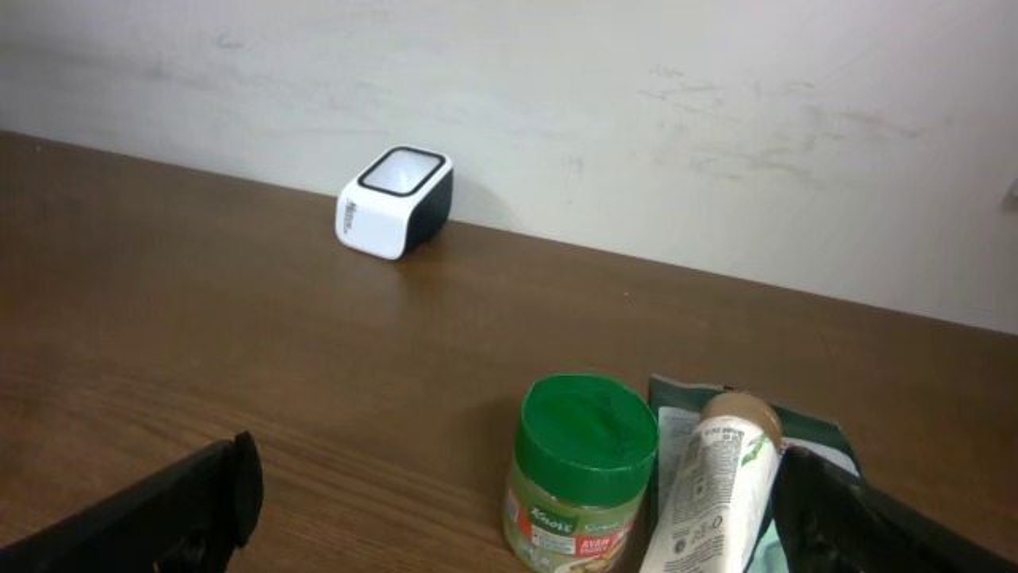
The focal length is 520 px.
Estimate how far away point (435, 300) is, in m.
0.49
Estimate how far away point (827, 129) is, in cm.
51.8
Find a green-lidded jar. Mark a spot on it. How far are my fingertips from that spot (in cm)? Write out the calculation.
Where the fingertips would meet: at (503, 474), depth ≈ 9.5 cm
Green-lidded jar: at (587, 475), depth ≈ 21.7 cm
Forward = object depth − fingertip depth = 21.7 − 9.5 = 12.2 cm
Right of the fingertips ≈ 3.5 cm
Down from the fingertips ≈ 4.5 cm
Straight-line distance = √(forward² + right² + down²) = √(12.2² + 3.5² + 4.5²) = 13.5 cm
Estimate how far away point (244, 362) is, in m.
0.38
